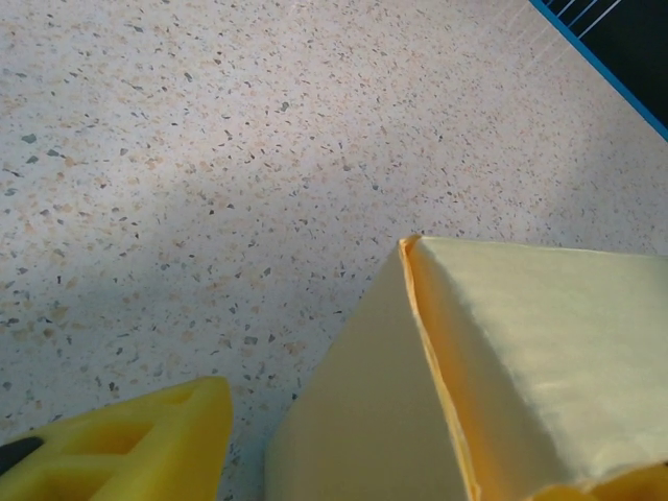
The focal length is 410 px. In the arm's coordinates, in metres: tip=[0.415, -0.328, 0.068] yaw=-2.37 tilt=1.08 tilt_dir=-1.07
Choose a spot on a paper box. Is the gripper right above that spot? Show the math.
Paper box: at (495, 371)
Going straight down, the gripper lands at: (339, 399)
Error right in the image ≈ -0.005 m (as if seen from straight overhead; perspective puts the point's pixel right of the landing spot)
Error up in the image ≈ -0.006 m (as if seen from straight overhead; perspective puts the point's pixel above the landing spot)
Image right, in the arm's axes = (cos(yaw), sin(yaw)) = (cos(-2.37), sin(-2.37)) = (-0.717, -0.697)
Image up, in the arm's axes = (-sin(yaw), cos(yaw)) = (0.697, -0.717)
Move = error right × image right + error up × image up = -0.005 × (-0.717, -0.697) + (-0.006) × (0.697, -0.717) = (-0.001, 0.008) m
Goal = tip + move = (0.415, -0.328) + (-0.001, 0.008) = (0.414, -0.320) m
Distance to move = √((-0.001)² + 0.008²) = 0.008 m
Lined up (within 0.02 m)? 0.008 < 0.02, so yes
